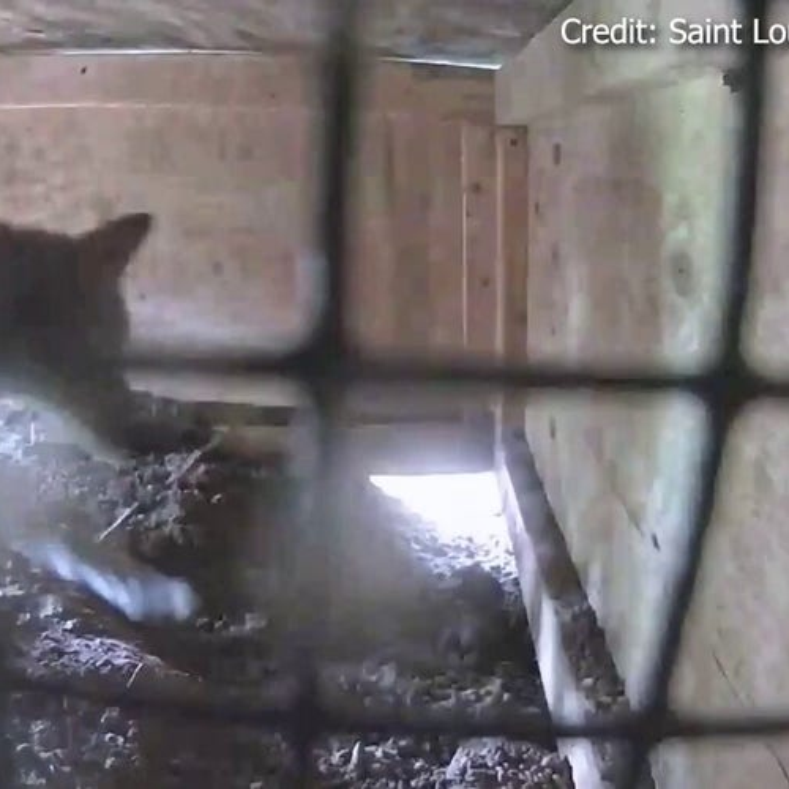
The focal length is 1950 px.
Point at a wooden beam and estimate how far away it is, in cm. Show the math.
Location: (512, 264)
Edge pixels: (512, 128), (512, 428)
Apparent size = 428 − 128 = 300 px
Real size ≈ 57.0 cm
Depth = focal length × real size / apparent size = 1950 × 57.0 / 300 = 370.5 cm
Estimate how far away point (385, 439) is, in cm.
408.9
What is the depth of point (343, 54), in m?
1.69
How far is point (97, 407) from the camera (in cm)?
318.6
